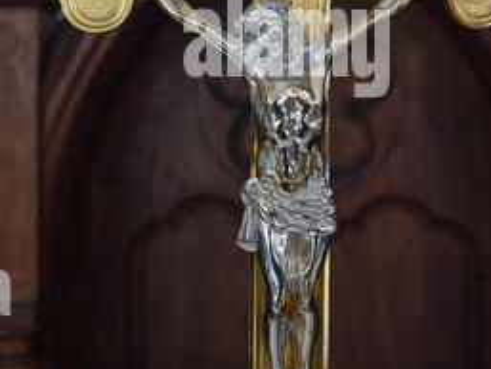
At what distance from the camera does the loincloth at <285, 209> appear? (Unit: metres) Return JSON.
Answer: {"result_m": 0.729}
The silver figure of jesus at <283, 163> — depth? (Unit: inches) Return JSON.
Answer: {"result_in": 28.8}
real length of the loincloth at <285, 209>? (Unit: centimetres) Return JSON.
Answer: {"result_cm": 5.1}
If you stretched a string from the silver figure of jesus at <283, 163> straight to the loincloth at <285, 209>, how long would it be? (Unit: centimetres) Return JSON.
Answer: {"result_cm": 2.5}
